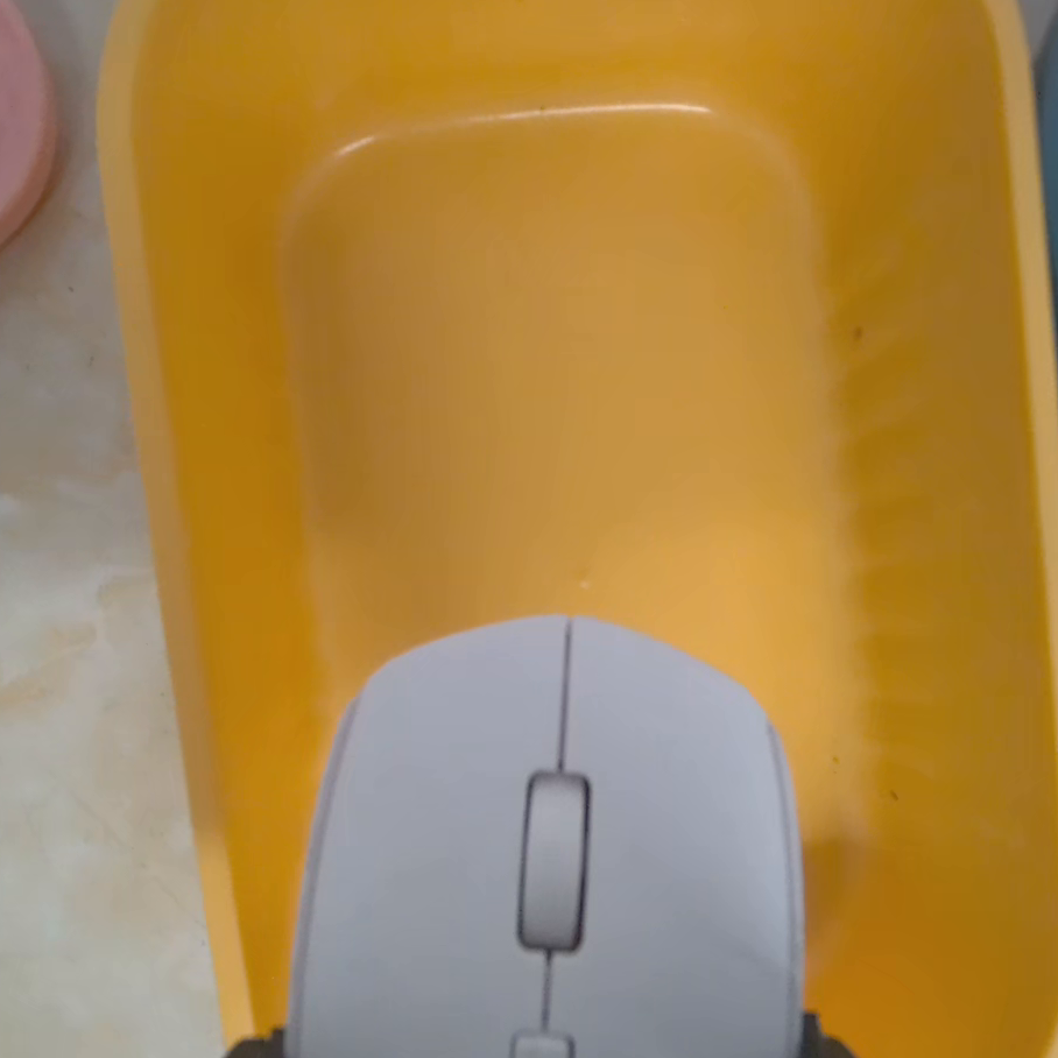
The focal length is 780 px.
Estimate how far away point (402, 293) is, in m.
0.188
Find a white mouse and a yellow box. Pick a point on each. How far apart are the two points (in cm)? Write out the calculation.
White mouse: pixel (551, 903), depth ≈ 8.1 cm
Yellow box: pixel (575, 218), depth ≈ 19.1 cm
Difference across the image ≈ 11.9 cm
Depth difference = 19.1 - 8.1 = 11.0 cm
Straight-line distance = √(difference across the image² + depth difference²) = √(11.9² + 11.0²) = 16.2 cm
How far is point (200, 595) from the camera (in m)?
0.142
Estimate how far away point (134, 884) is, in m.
0.195
